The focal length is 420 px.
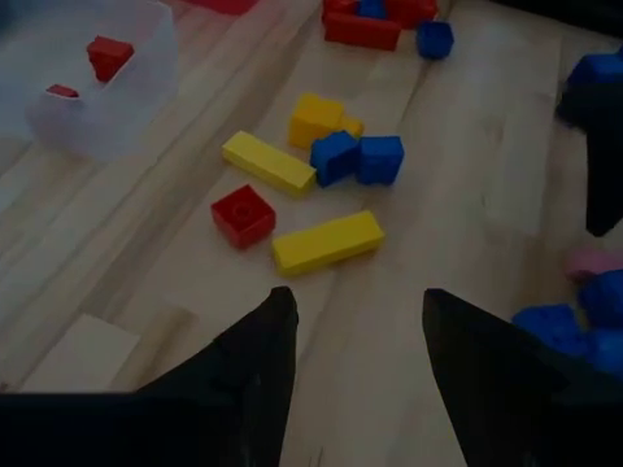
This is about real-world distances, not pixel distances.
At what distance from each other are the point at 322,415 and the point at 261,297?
8.2 cm

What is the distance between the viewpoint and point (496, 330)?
0.080 meters

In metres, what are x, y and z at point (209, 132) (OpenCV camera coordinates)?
(-0.085, -0.084, 0.354)

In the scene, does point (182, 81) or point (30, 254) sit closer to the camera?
point (30, 254)

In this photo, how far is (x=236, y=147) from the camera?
1.079 feet

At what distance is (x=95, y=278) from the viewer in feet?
0.901

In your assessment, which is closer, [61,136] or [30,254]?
[30,254]

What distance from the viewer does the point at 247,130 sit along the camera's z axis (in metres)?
0.359

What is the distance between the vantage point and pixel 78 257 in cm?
28.2

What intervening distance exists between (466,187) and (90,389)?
0.987 ft

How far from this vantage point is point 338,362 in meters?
0.255

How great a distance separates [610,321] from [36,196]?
39.9 centimetres

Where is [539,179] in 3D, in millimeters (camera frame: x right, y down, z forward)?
(196, -46, 354)

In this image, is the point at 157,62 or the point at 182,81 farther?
the point at 182,81

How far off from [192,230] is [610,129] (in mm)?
255

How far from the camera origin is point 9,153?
1.067 feet

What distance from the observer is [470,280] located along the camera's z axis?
0.965ft
